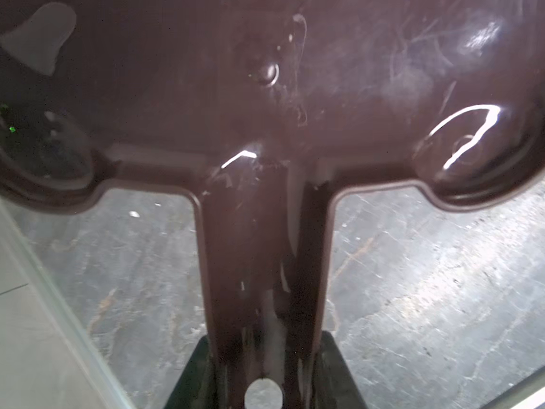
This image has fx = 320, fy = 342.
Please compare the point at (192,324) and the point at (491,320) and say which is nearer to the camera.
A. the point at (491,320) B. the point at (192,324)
A. the point at (491,320)

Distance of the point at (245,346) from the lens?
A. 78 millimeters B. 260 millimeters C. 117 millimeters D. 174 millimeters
A. 78 millimeters

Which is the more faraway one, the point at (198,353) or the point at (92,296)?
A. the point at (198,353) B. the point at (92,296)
B. the point at (92,296)

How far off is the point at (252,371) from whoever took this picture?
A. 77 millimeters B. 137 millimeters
A. 77 millimeters

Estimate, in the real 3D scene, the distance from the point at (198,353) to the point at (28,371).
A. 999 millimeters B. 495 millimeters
B. 495 millimeters

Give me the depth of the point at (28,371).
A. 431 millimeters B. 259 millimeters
A. 431 millimeters

